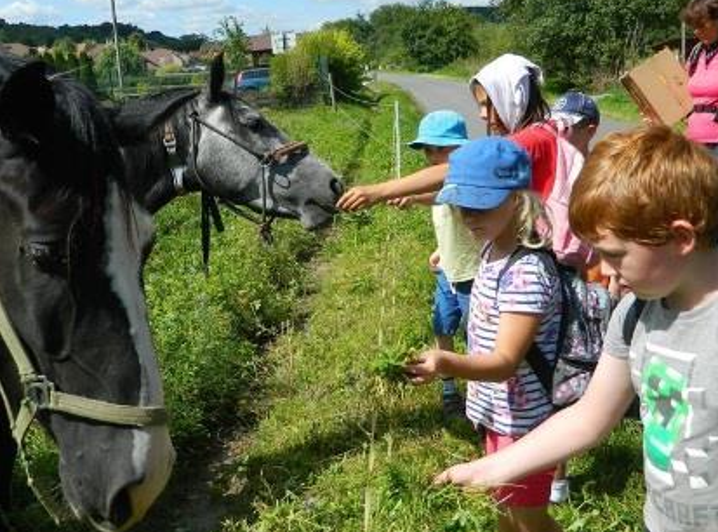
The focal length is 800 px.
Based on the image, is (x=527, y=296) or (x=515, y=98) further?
(x=515, y=98)

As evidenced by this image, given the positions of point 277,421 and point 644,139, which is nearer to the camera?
point 644,139

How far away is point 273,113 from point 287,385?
25.6 meters

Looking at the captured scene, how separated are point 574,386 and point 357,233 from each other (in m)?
6.41

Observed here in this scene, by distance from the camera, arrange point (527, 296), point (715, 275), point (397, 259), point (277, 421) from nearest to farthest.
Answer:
point (715, 275) → point (527, 296) → point (277, 421) → point (397, 259)

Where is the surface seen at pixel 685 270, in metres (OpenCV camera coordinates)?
(0.62, 0.01, 1.57)

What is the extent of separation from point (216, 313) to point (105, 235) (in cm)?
401

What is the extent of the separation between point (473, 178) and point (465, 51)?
7880 centimetres

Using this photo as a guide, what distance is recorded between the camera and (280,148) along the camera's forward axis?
5.27 meters

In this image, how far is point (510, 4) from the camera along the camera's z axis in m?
43.7

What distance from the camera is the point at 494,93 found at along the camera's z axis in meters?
3.54

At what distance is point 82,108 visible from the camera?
1814 millimetres

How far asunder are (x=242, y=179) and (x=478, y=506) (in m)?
3.07

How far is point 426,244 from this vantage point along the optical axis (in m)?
8.12

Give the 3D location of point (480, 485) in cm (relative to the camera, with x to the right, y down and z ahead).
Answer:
(28, 51, 187)

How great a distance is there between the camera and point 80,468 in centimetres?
178

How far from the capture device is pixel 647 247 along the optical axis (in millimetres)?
1549

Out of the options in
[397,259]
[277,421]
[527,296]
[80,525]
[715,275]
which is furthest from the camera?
[397,259]

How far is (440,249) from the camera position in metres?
4.16

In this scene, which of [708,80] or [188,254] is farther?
[188,254]

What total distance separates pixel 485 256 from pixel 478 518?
1.07m

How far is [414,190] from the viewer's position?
3470mm

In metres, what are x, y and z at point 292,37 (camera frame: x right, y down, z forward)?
(-3.50, -12.03, 42.23)
